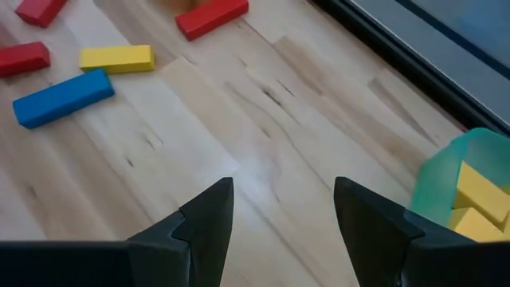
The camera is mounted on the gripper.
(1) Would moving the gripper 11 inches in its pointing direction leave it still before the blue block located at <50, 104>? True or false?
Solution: false
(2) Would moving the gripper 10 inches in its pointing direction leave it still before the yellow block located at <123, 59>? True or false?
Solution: false
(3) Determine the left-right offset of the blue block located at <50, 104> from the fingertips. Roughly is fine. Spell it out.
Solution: nine inches left
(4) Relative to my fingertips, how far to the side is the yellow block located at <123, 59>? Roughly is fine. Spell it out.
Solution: six inches left
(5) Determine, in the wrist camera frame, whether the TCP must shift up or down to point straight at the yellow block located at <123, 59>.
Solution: up
